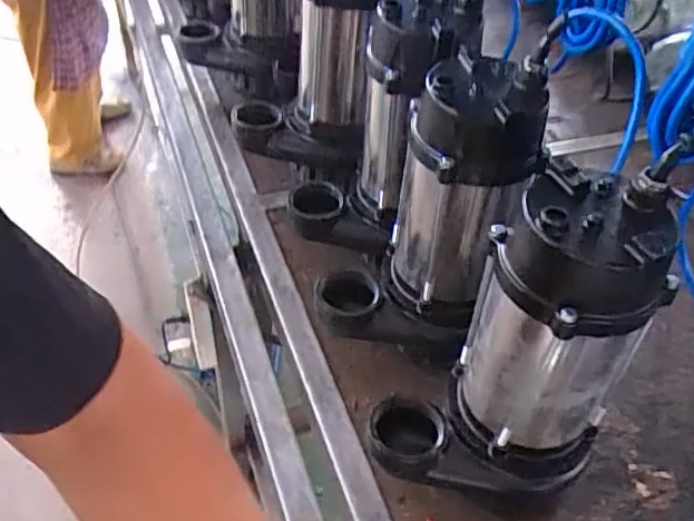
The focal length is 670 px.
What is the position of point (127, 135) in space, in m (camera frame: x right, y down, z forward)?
(-0.867, -0.494, 2.647)

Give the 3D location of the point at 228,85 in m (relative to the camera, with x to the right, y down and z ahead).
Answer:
(-0.209, -0.311, 1.190)

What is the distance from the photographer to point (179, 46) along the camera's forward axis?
50.74 inches

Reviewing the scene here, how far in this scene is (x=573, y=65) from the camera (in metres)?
1.170

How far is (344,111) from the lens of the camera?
1.033m

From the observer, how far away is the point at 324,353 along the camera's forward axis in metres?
0.787

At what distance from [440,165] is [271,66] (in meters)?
0.602

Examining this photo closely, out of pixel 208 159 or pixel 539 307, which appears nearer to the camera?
pixel 539 307

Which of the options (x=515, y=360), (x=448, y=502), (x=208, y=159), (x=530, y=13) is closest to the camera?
(x=515, y=360)

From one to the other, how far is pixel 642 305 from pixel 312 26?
624 millimetres

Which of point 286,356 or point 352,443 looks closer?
point 352,443

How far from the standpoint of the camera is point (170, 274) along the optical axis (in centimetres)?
225.5

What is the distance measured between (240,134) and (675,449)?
28.66 inches

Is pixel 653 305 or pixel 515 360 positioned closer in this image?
pixel 653 305

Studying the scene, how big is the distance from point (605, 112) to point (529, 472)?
0.786 m

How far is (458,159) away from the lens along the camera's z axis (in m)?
0.604

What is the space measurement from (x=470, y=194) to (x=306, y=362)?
12.31 inches

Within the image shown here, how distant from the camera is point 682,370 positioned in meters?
0.807

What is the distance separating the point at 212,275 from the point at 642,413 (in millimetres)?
586

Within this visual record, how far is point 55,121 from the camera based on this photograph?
89.93 inches

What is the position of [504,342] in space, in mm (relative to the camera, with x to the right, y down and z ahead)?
(130, 68, 548)

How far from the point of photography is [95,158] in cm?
238.8

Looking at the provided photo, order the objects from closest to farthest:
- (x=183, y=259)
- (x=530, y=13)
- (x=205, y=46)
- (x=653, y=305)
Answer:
1. (x=653, y=305)
2. (x=530, y=13)
3. (x=205, y=46)
4. (x=183, y=259)
